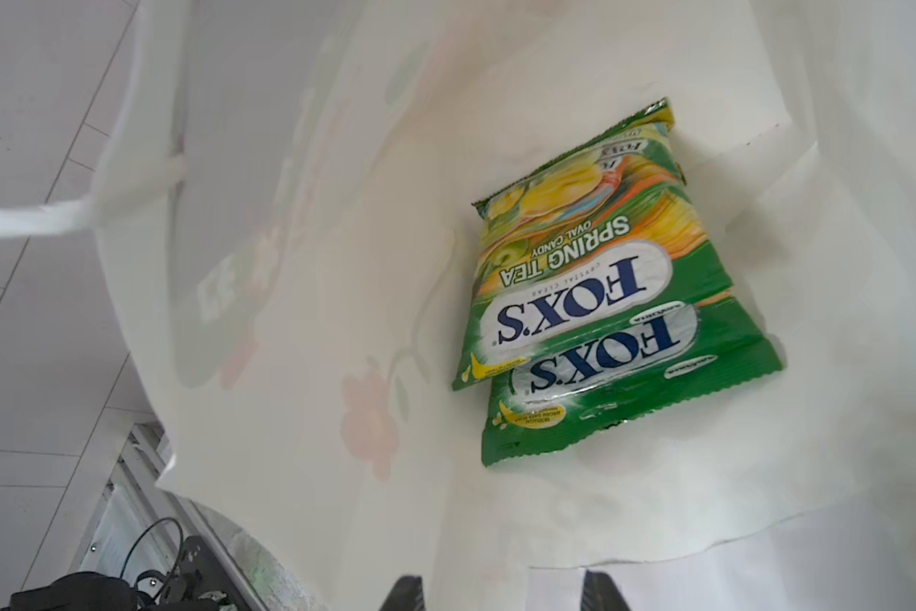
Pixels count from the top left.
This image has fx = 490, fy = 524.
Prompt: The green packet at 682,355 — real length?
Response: 13.0 cm

